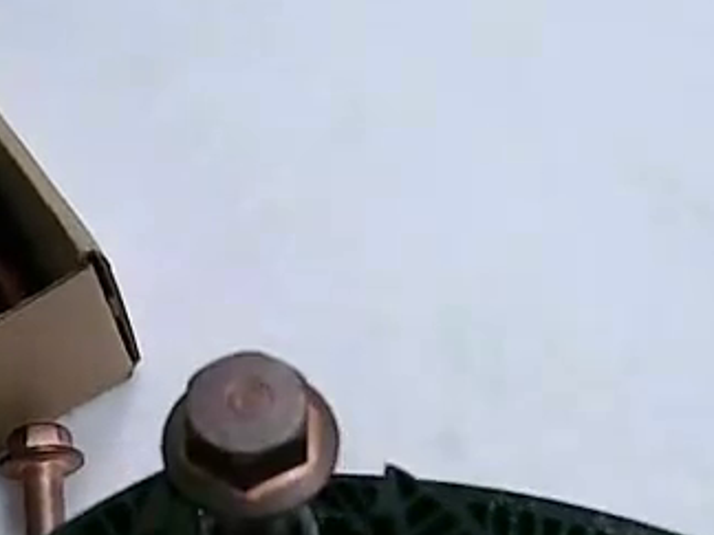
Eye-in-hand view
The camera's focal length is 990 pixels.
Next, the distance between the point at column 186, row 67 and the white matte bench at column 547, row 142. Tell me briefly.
Straight line: 12.3 centimetres.
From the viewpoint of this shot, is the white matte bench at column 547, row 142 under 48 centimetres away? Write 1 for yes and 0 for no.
1
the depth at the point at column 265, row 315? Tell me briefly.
Close to 28.1 centimetres.
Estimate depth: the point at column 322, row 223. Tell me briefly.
30.2 centimetres, roughly.
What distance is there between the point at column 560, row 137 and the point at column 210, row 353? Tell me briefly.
Just about 13.1 centimetres.
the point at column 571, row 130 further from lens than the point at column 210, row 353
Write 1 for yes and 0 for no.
1
